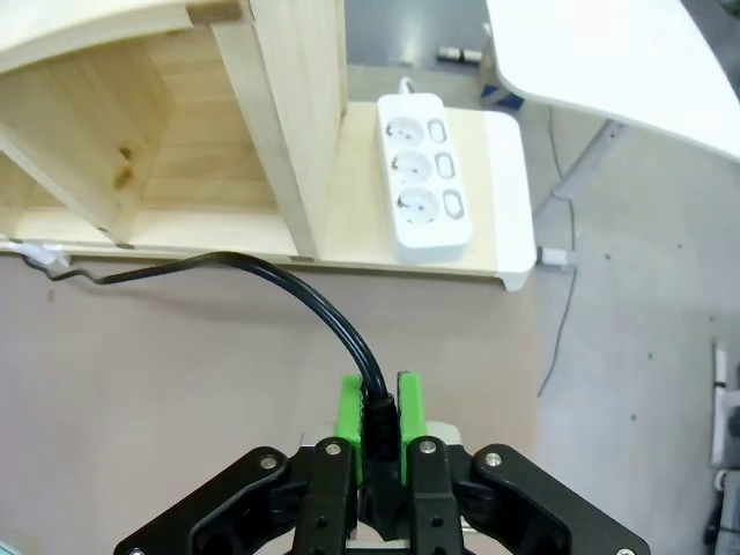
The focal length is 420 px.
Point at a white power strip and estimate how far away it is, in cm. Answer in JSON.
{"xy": [428, 202], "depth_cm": 36.8}
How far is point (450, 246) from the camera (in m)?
0.359
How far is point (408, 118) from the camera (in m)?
0.398
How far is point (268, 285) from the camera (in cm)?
43.3
